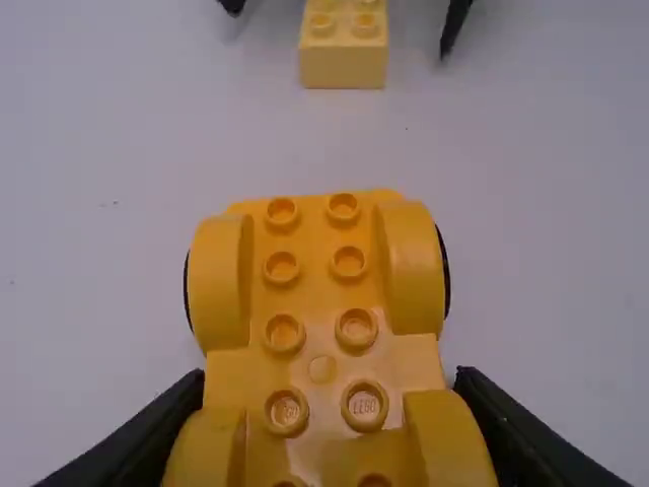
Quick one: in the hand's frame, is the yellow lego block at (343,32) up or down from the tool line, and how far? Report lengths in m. up by 0.080 metres
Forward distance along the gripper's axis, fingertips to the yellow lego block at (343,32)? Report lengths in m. about 0.094 metres
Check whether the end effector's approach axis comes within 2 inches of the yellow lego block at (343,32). no
